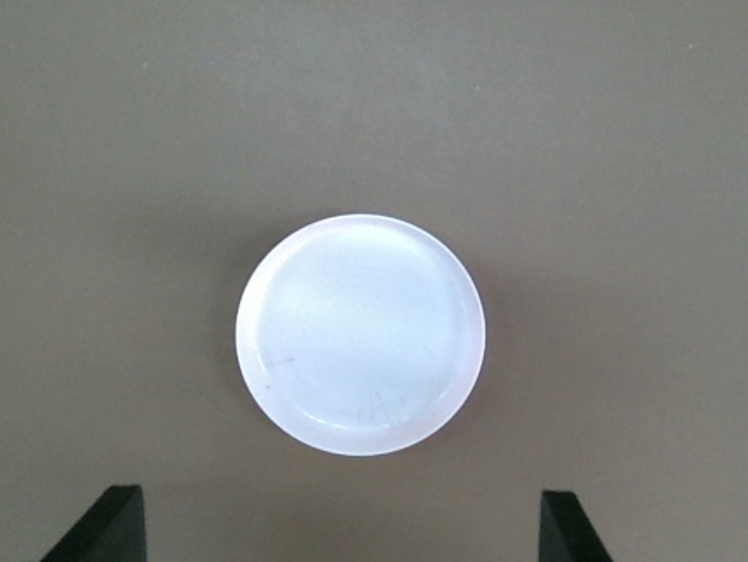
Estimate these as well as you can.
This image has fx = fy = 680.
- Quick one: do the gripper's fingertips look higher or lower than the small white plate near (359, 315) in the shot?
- In the shot, the gripper's fingertips appear lower than the small white plate near (359, 315).
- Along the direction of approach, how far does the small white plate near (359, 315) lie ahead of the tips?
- The small white plate near (359, 315) is 34.8 centimeters ahead.
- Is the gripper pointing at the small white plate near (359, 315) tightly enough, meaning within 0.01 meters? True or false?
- False
